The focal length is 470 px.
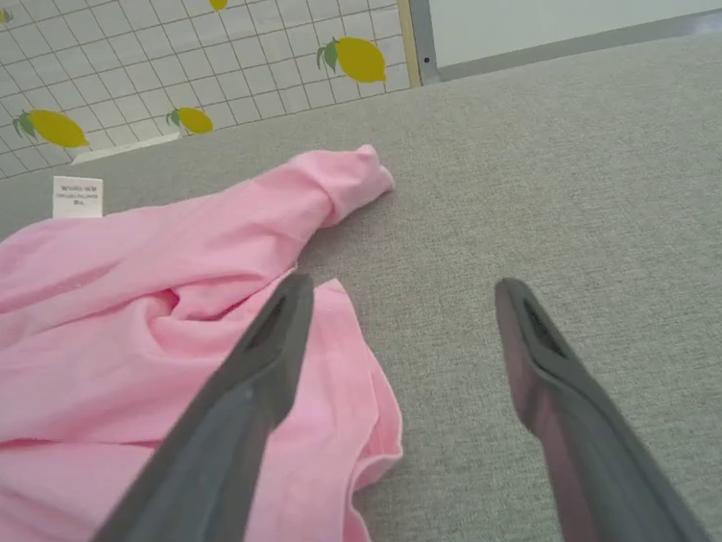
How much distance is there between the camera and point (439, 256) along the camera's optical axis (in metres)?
0.232

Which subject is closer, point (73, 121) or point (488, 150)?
point (488, 150)

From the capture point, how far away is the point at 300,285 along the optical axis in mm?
101

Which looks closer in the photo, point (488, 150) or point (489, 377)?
point (489, 377)

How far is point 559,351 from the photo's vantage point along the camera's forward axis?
0.084 m

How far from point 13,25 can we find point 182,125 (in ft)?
0.974

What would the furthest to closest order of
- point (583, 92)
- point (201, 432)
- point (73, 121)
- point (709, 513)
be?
point (73, 121) > point (583, 92) > point (709, 513) > point (201, 432)

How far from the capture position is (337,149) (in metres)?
0.330

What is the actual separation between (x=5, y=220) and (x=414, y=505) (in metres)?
0.365

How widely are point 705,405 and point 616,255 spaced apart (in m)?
0.074

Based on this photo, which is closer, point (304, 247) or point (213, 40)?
point (304, 247)

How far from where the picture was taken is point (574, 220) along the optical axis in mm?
230

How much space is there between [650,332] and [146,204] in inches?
12.10

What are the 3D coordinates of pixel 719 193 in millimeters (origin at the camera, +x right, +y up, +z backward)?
(180, 38, -224)

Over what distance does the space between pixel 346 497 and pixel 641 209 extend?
0.626 ft

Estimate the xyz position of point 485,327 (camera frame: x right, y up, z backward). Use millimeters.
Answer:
(53, -24, -199)

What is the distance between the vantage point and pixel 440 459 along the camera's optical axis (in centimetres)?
16.8

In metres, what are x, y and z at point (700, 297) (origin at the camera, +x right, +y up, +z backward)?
(0.139, -0.011, -0.186)

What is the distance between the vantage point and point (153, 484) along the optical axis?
2.51 inches

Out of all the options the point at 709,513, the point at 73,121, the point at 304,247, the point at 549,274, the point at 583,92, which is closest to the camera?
the point at 709,513

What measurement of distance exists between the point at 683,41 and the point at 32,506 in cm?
49.3

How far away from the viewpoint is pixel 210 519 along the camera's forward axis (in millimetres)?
63

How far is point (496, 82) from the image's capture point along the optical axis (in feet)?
1.192
